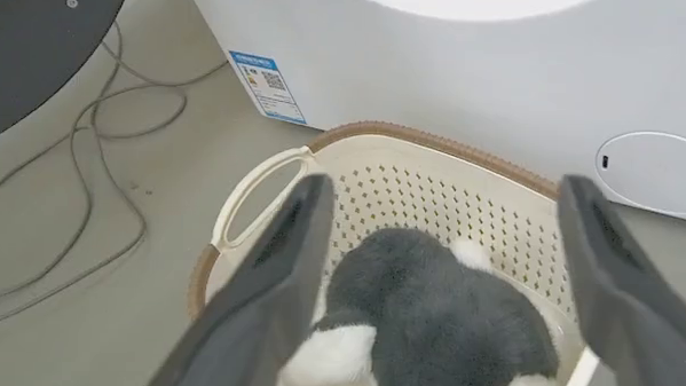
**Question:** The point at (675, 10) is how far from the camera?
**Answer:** 33.5 cm, roughly.

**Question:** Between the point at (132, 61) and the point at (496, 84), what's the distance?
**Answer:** My estimate is 73.2 cm.

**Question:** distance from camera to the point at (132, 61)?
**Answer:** 100.9 cm or so.

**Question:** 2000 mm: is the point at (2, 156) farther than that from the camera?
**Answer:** nope

